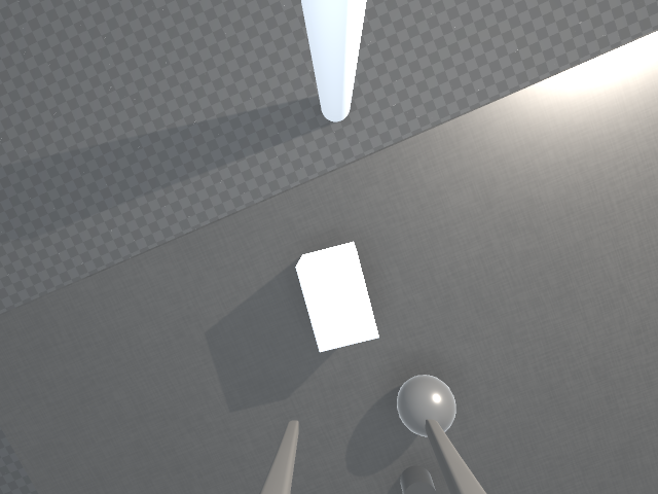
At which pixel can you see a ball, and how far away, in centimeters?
[426,403], 42.3 centimeters

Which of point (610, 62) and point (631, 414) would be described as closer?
point (610, 62)

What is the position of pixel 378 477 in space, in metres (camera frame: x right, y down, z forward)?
(0.064, 0.296, 0.503)

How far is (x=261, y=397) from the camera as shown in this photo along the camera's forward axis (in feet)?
1.61

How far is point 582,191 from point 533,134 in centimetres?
8.9

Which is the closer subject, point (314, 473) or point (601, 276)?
point (601, 276)

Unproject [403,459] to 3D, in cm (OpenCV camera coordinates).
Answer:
(9.5, 27.1, 49.9)

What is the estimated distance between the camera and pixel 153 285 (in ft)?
1.56

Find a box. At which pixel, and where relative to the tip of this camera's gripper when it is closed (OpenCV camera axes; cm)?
(336, 296), offset (-0.4, -1.5, 24.8)

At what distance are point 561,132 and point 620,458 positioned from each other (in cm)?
41.3

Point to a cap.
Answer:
(416, 481)

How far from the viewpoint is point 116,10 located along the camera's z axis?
119.0 cm

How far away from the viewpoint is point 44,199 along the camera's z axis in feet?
4.18

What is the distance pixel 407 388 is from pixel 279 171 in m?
0.93

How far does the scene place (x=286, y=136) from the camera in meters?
1.23

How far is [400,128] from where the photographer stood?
4.003ft

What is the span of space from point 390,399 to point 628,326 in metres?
0.30

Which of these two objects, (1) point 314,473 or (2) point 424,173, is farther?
(1) point 314,473

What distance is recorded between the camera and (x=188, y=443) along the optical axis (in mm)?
502

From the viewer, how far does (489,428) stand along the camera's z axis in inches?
19.34
